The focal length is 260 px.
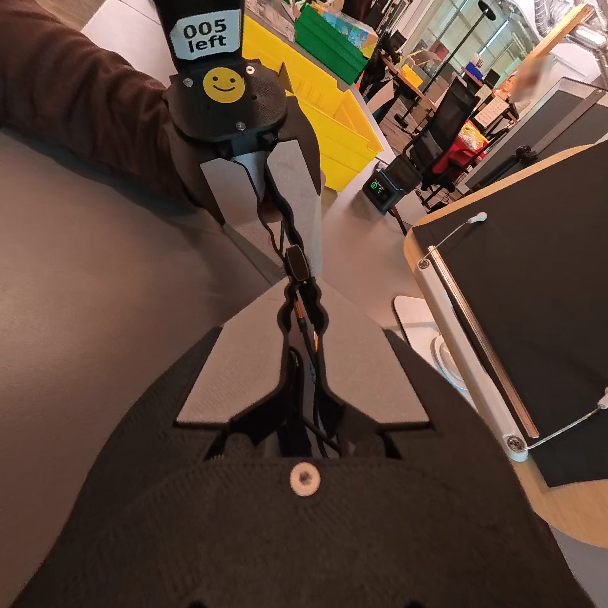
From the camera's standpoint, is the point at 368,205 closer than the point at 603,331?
No

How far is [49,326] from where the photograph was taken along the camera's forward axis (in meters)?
0.17

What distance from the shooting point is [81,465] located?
0.475 feet

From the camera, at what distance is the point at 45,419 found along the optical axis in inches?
5.76

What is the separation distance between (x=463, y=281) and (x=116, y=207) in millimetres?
365

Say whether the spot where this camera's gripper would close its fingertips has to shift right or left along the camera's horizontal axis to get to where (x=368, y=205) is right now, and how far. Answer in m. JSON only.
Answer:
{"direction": "right", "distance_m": 0.137}

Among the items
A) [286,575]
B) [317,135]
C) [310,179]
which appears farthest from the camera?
[317,135]

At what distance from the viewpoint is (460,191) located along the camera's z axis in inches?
31.83

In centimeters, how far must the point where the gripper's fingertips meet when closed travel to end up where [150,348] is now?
13.1

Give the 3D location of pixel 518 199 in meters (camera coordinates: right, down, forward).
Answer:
(0.247, -0.120, 0.293)

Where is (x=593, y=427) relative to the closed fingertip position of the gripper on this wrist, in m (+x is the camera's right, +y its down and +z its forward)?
(0.238, 0.116, 0.057)

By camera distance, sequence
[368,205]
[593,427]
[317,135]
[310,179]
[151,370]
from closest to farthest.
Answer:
[310,179], [151,370], [593,427], [317,135], [368,205]

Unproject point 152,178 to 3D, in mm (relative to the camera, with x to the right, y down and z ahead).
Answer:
(-143, -119, 241)

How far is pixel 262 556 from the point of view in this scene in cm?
4.1

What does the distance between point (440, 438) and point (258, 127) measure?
18.5 centimetres

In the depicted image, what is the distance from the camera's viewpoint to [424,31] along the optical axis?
16.224 feet

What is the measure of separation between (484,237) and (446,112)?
262.9cm

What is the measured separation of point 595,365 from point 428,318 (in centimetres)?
21.0

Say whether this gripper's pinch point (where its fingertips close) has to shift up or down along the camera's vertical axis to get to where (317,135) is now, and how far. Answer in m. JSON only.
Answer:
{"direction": "up", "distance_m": 0.239}

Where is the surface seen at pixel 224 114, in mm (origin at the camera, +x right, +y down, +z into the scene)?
(-50, -118, 159)

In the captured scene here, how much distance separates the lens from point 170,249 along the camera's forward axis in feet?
0.80

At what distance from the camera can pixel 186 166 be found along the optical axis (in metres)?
0.16

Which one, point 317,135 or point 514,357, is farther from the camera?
point 317,135

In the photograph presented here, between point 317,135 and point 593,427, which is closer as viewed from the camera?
point 593,427

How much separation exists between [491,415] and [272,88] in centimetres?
31.2

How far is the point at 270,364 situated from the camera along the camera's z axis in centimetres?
8.0

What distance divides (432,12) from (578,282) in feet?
24.57
